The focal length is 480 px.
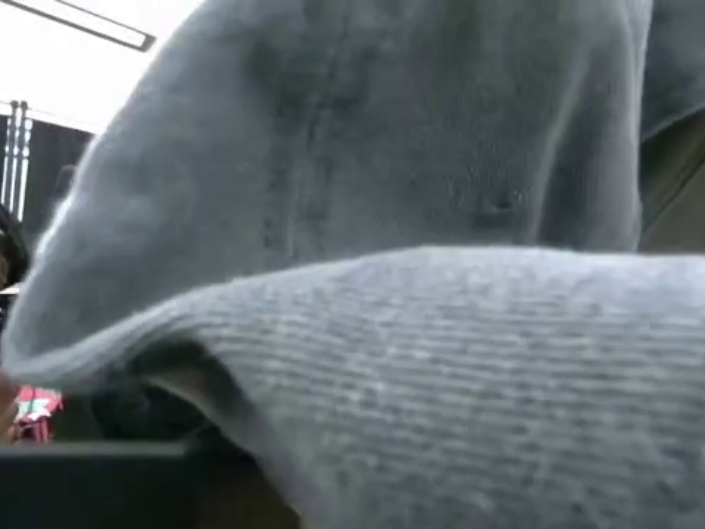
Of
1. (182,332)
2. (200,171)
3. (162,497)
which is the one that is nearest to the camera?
(162,497)

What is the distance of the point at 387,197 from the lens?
0.312 feet

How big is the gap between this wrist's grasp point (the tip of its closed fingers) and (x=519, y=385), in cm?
6.2

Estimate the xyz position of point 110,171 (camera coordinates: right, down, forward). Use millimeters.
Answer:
(-41, -16, 86)

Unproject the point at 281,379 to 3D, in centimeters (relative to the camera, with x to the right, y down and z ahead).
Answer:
(-0.8, 1.3, 5.4)

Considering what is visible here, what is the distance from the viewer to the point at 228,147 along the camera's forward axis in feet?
0.291

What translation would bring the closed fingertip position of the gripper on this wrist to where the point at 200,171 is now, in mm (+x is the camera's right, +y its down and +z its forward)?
(-48, -36, -20)

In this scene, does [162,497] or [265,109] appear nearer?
[162,497]

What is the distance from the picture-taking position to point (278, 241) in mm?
92

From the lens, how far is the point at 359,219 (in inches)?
3.72

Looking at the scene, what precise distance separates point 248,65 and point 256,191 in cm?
2.3

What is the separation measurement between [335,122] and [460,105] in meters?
0.025

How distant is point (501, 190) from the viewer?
96 millimetres

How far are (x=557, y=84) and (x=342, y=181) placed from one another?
4.7cm

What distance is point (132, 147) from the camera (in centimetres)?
8.6

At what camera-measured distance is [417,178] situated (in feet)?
0.312

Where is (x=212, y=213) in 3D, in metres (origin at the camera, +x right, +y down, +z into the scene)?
(-0.025, -0.009, 0.089)

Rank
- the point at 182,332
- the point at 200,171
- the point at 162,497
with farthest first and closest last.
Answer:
the point at 200,171 > the point at 182,332 > the point at 162,497

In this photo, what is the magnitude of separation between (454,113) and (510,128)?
0.47 inches

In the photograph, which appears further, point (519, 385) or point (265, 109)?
point (265, 109)

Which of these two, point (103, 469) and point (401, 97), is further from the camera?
point (401, 97)

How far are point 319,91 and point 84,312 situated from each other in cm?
5.6

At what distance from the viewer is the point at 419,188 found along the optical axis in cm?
9.6

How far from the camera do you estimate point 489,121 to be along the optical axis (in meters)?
0.093
